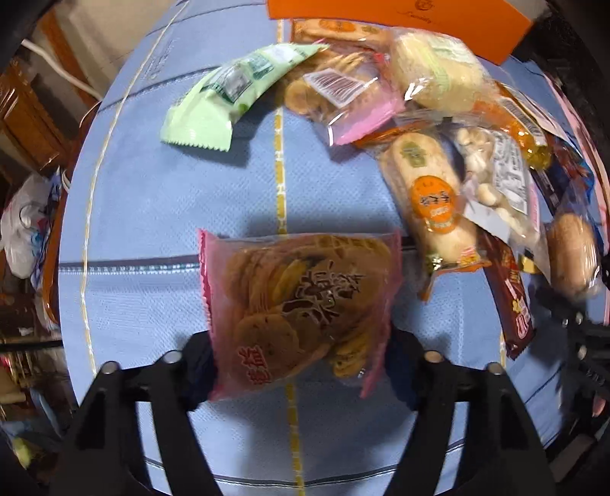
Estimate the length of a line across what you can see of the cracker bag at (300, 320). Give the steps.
Physical size ≈ 5.6 cm
Endpoints: (299, 233), (302, 369)
Size in pixels = √((302 − 299)² + (369 − 233)²) = 136 px
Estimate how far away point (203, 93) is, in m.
0.095
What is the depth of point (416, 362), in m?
0.072
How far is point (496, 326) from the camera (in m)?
0.116
